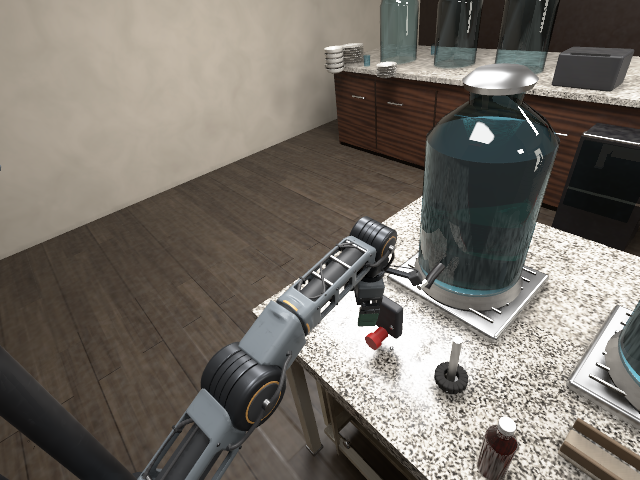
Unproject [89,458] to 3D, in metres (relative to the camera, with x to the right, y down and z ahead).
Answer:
(-0.371, 0.352, 0.582)

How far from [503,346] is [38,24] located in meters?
3.743

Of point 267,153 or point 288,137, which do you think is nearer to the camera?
point 267,153

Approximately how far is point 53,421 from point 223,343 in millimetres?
1706

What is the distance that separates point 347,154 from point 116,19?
8.132 ft

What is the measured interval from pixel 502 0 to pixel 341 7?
1832 millimetres

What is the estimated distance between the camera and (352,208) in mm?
3220

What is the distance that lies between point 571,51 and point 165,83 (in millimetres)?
3369

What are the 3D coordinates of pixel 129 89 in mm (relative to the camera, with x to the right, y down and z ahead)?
(-1758, -1389, 3339)

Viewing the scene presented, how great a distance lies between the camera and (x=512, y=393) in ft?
2.854

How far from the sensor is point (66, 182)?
10.812 ft

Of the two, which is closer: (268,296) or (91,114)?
(268,296)

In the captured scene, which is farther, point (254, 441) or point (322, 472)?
point (254, 441)

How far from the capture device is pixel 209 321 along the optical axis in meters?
2.329

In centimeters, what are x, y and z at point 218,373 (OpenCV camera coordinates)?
(-14.3, 18.8, 50.9)

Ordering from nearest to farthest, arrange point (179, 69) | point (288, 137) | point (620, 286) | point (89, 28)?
point (620, 286) < point (89, 28) < point (179, 69) < point (288, 137)

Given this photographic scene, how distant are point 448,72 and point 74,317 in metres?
3.473

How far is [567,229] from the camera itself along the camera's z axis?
2.578 meters

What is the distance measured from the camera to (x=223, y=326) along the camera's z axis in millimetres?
2282

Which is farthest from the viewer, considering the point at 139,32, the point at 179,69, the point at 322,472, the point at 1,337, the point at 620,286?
the point at 179,69

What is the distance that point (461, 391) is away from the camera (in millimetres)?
854

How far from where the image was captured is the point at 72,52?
2.969 metres

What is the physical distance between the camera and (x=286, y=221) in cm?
317.1
